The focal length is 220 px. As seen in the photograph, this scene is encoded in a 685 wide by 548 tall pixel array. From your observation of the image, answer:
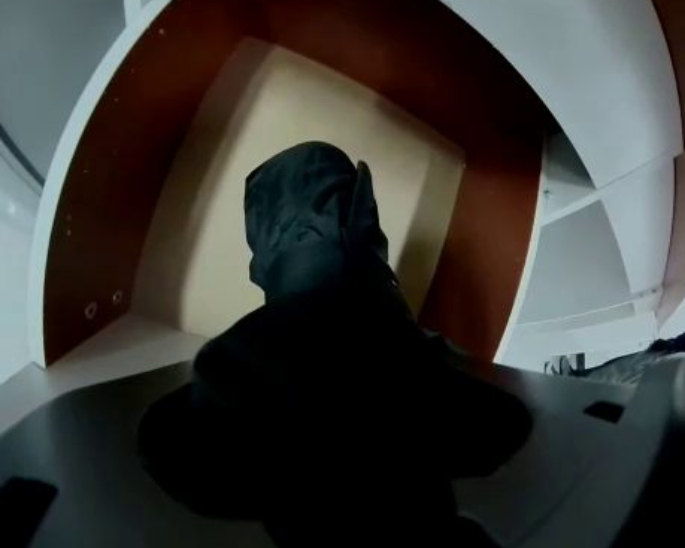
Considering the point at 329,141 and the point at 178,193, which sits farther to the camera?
the point at 329,141

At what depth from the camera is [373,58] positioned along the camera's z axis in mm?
138

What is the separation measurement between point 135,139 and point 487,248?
273 mm

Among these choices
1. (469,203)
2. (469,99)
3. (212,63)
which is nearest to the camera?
(212,63)

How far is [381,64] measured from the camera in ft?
0.47

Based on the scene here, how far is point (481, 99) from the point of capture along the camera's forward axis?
5.51 inches

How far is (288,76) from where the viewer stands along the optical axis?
5.93 inches

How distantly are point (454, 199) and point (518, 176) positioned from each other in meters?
0.08

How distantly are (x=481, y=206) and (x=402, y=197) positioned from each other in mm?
81

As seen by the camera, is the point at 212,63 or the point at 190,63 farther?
the point at 212,63

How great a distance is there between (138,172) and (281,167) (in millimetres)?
95

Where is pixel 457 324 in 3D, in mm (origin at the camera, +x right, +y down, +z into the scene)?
(104, 48, 195)

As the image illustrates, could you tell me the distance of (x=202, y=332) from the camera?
0.18m

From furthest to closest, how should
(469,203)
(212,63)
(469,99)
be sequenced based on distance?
(469,203) > (469,99) > (212,63)

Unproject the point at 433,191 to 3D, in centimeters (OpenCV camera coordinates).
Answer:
(9.8, -8.5, 22.0)

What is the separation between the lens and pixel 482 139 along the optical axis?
19.1 cm

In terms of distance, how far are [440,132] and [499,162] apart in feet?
0.23

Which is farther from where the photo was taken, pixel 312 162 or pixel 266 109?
pixel 266 109

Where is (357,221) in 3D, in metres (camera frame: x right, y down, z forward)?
(0.008, -0.028, 0.118)

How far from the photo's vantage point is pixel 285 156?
0.13 m

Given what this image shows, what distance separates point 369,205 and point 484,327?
0.452 feet

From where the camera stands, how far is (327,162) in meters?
0.13

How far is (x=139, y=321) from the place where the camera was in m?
0.15
